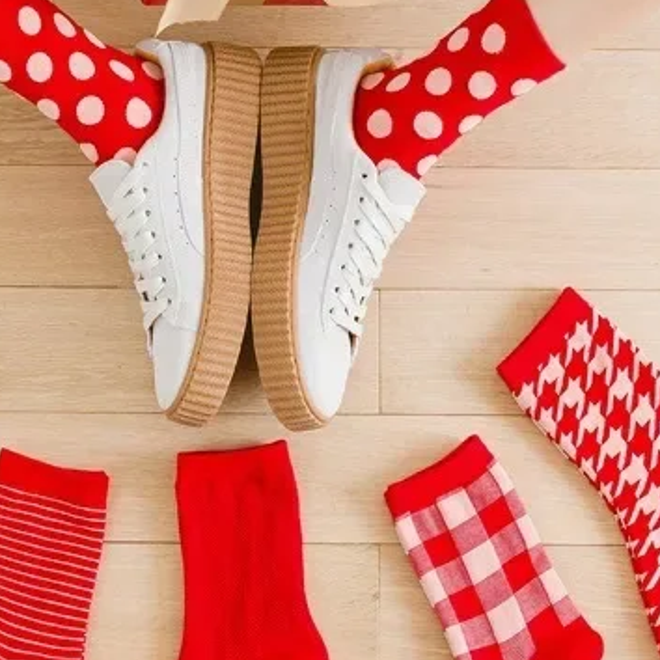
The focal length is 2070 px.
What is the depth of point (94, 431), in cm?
142.8
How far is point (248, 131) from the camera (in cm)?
137.4
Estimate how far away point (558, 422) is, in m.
1.414
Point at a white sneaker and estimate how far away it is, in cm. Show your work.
Position in the image: (192, 220)
Edges: (181, 422), (200, 45)
Size in the image = sqrt((200 - 181)^2 + (422 - 45)^2) = 377 px
Real size ≈ 24.8 cm
Distance from the camera = focal length * real size / size in the image = 2070 * 24.8 / 377 = 136.2 cm
